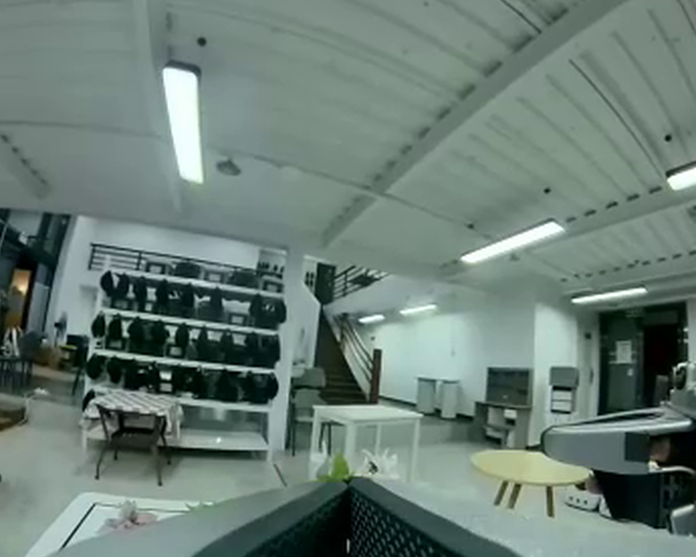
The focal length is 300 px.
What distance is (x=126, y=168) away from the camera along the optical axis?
276.2 centimetres

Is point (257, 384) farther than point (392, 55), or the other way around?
point (257, 384)

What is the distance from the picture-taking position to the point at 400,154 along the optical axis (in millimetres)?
2544

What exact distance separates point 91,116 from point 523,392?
6.204 metres

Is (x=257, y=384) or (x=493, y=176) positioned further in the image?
(x=257, y=384)

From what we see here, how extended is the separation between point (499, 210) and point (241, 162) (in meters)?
2.692

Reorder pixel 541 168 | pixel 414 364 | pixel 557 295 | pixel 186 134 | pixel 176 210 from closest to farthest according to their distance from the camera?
pixel 186 134
pixel 541 168
pixel 176 210
pixel 557 295
pixel 414 364

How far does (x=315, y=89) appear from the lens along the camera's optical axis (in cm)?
197.0

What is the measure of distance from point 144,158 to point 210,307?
167.2 centimetres

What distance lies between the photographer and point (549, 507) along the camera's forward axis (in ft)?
3.551

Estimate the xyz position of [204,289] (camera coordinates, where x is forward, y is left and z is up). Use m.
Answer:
(3.101, 1.536, -0.091)

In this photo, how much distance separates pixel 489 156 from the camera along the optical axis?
2384mm

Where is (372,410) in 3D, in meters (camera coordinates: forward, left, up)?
(2.622, -0.226, -1.213)

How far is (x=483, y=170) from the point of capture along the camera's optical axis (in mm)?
2571

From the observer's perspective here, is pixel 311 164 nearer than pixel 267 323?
Yes

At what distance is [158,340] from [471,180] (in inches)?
135.65

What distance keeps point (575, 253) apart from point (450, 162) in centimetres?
260.8

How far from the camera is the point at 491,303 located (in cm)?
512.0

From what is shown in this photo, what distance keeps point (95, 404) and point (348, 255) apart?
3488mm

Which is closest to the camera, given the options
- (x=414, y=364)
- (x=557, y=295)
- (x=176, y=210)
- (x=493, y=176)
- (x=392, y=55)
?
(x=392, y=55)

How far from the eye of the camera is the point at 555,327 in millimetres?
4500

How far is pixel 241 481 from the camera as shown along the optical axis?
228.7 cm

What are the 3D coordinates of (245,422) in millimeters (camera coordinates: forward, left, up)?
(3681, 1401, -1917)
